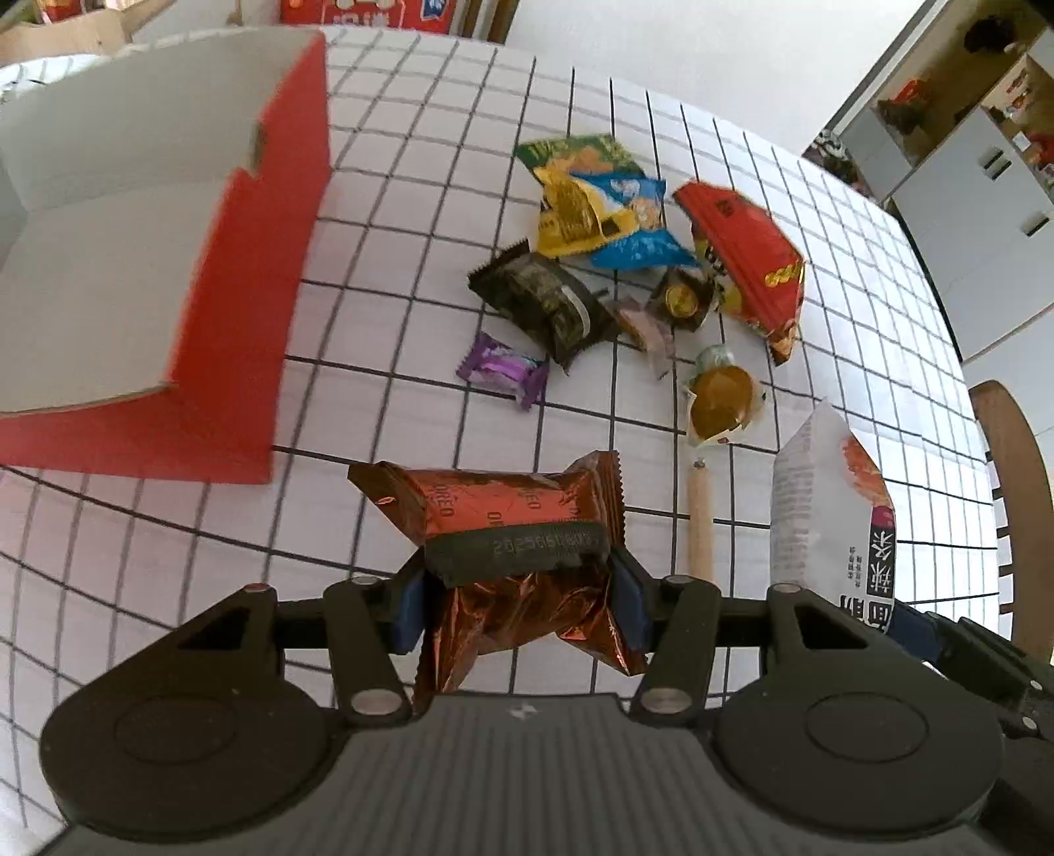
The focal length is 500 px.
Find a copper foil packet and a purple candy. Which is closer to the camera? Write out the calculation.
Copper foil packet: at (481, 616), depth: about 11.9 cm
Purple candy: at (492, 363), depth: about 23.9 cm
Comparison: 11.9 < 23.9
Closer: copper foil packet
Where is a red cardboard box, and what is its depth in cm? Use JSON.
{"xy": [163, 180], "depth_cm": 22.7}
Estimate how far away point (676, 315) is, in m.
0.265
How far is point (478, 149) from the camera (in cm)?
29.9
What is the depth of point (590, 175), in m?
0.281
